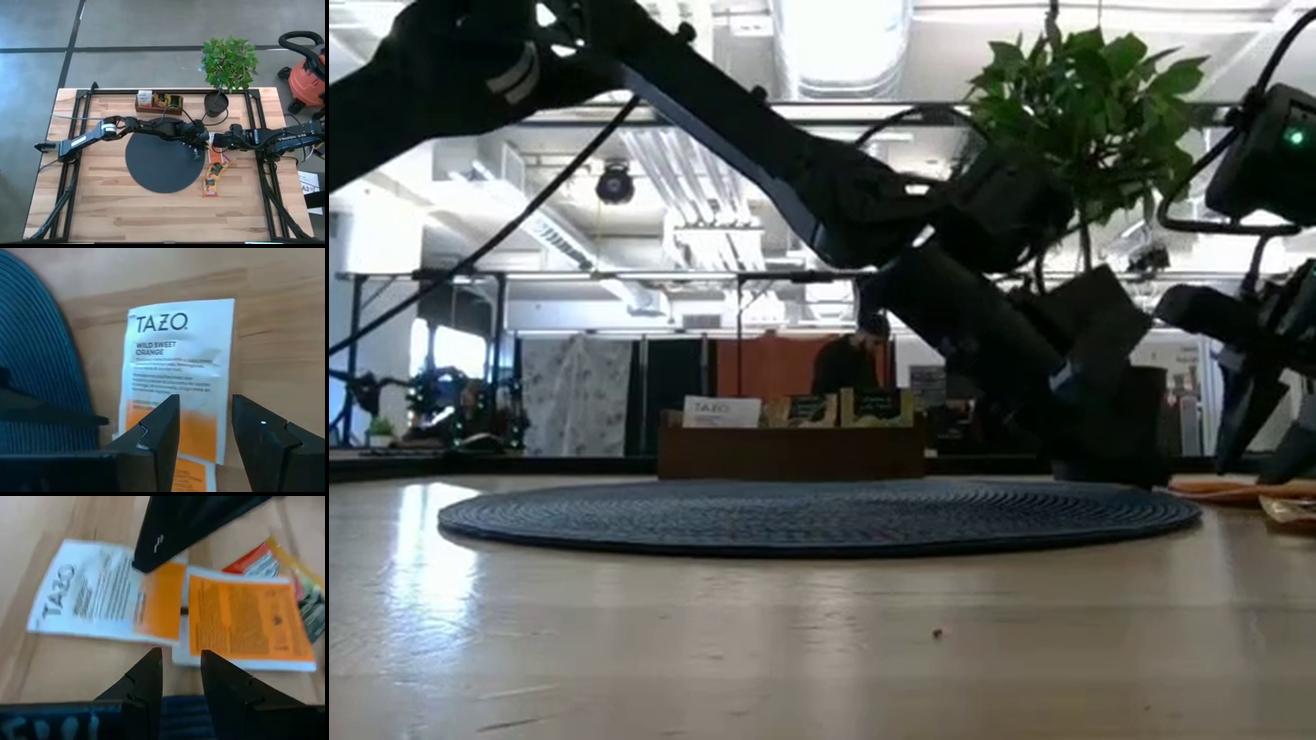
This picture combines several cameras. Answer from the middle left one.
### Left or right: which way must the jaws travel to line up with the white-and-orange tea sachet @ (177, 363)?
Left.

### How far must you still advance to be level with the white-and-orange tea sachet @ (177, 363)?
0.019 m.

